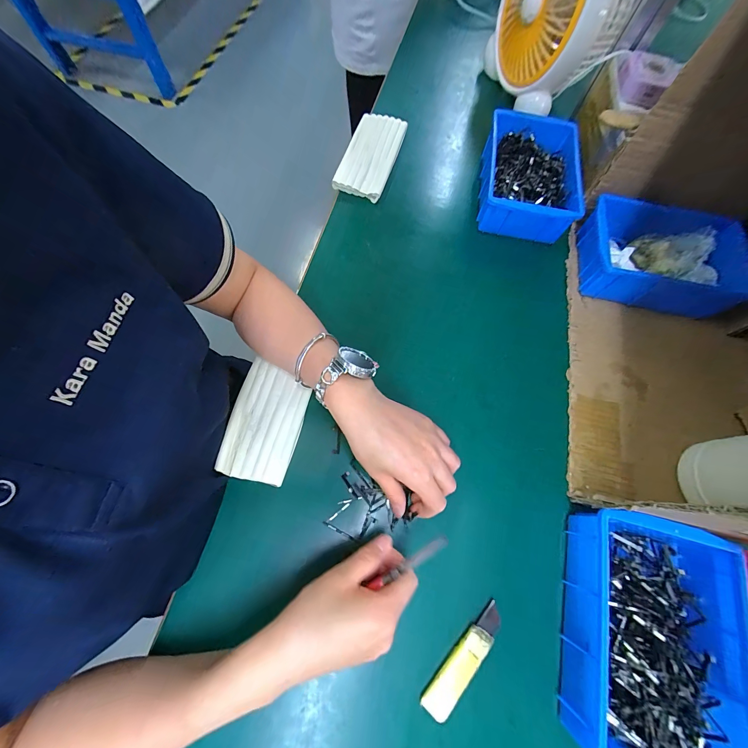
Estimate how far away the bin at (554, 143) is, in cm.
49.0
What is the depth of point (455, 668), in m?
0.295
